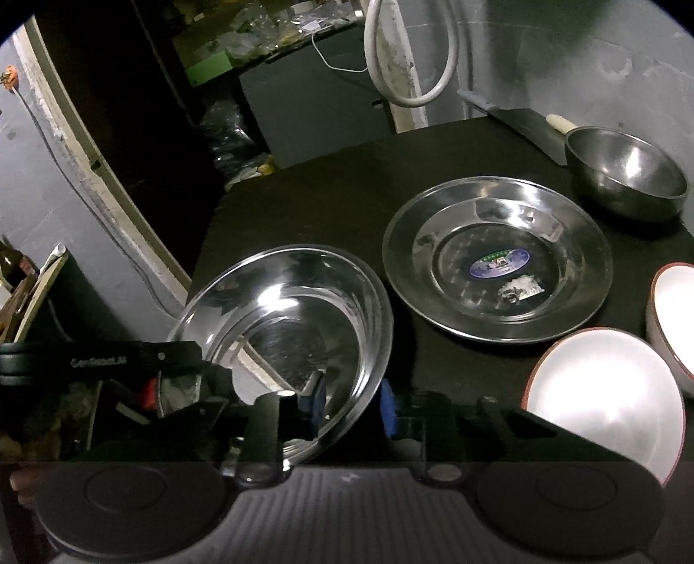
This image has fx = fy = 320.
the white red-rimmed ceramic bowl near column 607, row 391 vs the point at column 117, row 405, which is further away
the point at column 117, row 405
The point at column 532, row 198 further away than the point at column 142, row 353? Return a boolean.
true
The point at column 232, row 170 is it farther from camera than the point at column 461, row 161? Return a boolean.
true
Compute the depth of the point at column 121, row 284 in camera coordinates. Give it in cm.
74.7cm
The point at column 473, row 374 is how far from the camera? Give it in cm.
16.1cm
